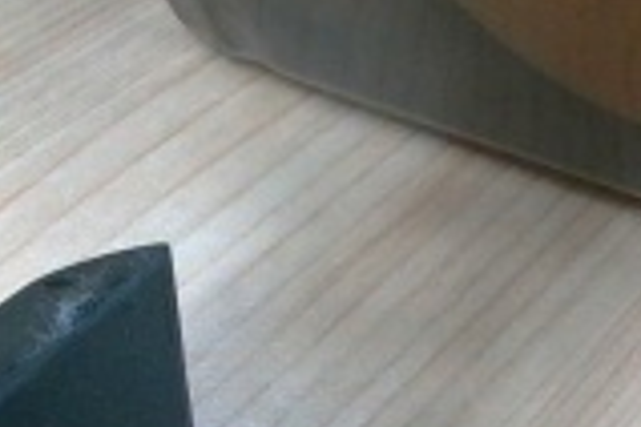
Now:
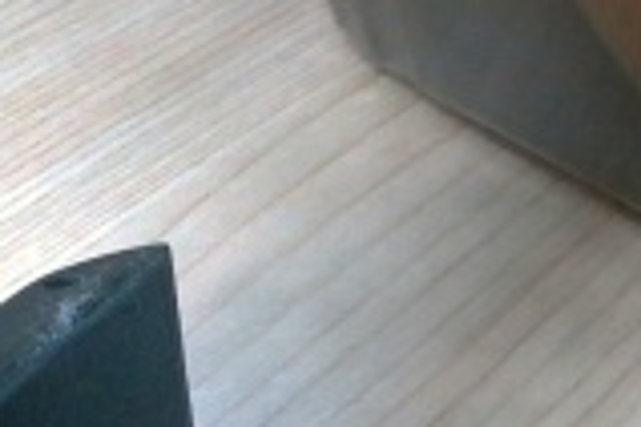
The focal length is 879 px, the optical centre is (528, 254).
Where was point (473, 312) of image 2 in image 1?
[293, 291]
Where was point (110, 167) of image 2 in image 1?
out of view
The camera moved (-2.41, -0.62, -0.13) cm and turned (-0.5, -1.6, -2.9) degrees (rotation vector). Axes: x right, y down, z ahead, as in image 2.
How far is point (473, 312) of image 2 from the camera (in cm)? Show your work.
Same point in image 1: (293, 291)
Lens distortion: small
With the camera's turn undone = (293, 291) rotated by (0.5, 1.6, 2.9) degrees = (318, 272)
Disparity in x = 318 - 473 = -155 px
Pixels from centre = 318 - 528 = -210 px
Depth = (focal length × move right - pixels from centre × move ahead) / disparity = (879 × (-2.41) - (-210) × (-0.13)) / (-155) = (-2118.39 - 27.3) / (-155) = -2145.69 / (-155) = 13.8 cm
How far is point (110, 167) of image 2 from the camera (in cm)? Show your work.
Same point in image 1: out of view, so can't triangulate
Depth by eye ≈ 14.7 cm
